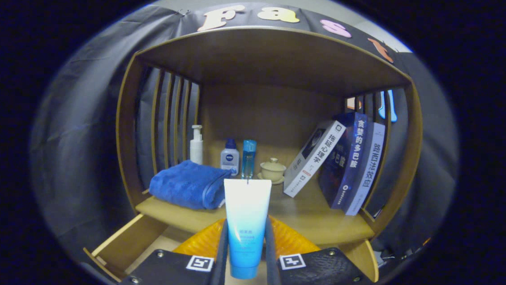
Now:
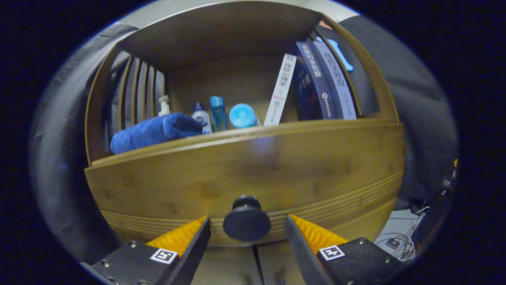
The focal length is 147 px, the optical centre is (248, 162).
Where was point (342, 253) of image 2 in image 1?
on the gripper
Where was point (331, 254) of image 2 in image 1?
on the gripper
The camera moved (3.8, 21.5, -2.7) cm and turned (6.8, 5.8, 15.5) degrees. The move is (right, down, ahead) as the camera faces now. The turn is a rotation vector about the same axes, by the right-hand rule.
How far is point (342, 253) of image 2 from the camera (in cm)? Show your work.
In image 1: it moves with the camera, so can't triangulate
Depth by eye ≈ 5.7 cm
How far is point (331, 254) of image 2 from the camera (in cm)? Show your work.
In image 1: it moves with the camera, so can't triangulate
Depth by eye ≈ 6.0 cm
